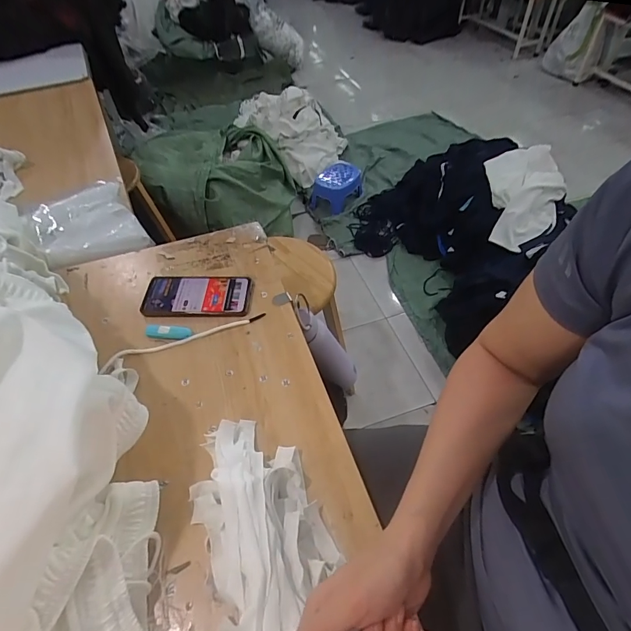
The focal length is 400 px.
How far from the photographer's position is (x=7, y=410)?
1.010 ft

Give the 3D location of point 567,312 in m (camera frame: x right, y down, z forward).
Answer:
(0.170, -0.002, 0.270)

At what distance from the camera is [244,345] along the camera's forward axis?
1.891 ft

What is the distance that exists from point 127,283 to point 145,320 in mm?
100

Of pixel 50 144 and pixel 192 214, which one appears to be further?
pixel 192 214

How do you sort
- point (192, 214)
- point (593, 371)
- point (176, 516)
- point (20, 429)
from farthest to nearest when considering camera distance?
point (192, 214), point (176, 516), point (20, 429), point (593, 371)

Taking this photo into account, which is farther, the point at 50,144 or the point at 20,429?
the point at 50,144

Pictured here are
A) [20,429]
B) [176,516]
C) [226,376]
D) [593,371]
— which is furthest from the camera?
[226,376]

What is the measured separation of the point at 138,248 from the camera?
0.748m

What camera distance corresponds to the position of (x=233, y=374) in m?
0.550

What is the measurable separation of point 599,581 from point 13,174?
1.227 metres

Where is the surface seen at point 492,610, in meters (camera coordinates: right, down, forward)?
(0.139, 0.232, 0.315)

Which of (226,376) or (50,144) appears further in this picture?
(50,144)

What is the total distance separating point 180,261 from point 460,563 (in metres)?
0.587

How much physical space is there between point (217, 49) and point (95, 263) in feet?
6.956

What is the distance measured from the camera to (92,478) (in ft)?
1.220

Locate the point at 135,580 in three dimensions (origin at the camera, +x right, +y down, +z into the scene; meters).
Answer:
(-0.170, 0.251, 0.379)

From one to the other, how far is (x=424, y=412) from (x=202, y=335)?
939 millimetres

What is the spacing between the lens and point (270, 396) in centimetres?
52.5

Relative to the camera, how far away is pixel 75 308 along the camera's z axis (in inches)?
24.06

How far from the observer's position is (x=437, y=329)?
59.23 inches

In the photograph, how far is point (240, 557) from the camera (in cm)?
36.9

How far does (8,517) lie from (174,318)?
0.352 m
